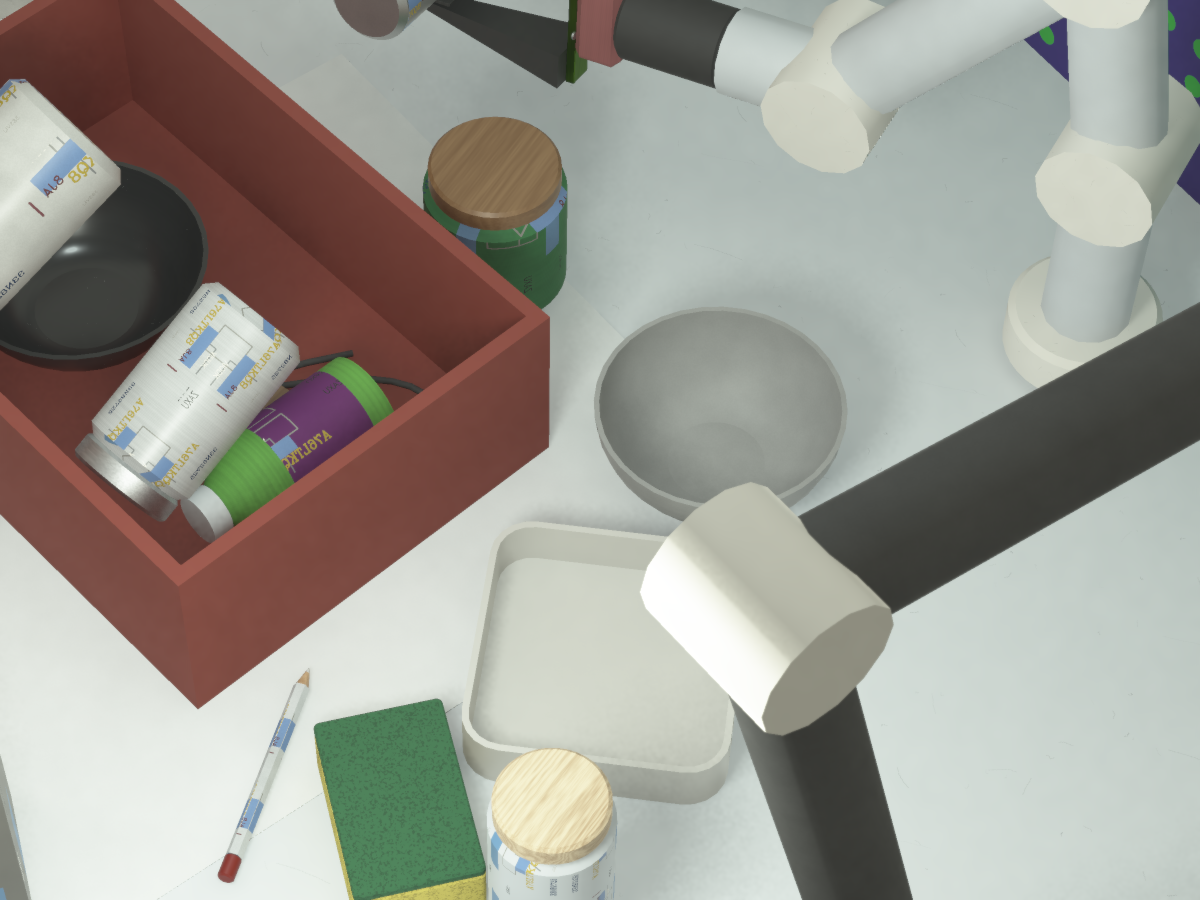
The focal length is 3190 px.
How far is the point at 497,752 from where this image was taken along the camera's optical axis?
168.1 centimetres

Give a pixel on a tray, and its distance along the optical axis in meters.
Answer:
[590,668], 1.746 meters

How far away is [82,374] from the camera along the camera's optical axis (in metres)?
1.86

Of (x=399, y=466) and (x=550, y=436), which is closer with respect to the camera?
(x=399, y=466)

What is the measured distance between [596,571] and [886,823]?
0.52 metres

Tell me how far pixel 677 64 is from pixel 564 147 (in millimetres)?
143

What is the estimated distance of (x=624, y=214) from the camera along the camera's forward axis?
1943 millimetres

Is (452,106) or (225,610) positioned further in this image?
(452,106)

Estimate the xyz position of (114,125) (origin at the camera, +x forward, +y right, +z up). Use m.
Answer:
(1.974, -0.300, 0.201)

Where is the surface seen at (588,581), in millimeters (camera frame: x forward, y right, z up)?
(1779, -6, -73)

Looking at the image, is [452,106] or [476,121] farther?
[452,106]

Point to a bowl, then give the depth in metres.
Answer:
(718, 408), 1.849 metres

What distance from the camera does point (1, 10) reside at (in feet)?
9.67

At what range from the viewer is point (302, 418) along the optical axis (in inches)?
69.67

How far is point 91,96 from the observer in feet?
6.41

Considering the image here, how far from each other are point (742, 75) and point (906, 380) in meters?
0.20

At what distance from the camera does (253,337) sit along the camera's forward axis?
67.60 inches

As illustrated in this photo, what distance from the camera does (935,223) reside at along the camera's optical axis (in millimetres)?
1943

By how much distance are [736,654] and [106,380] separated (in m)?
0.84
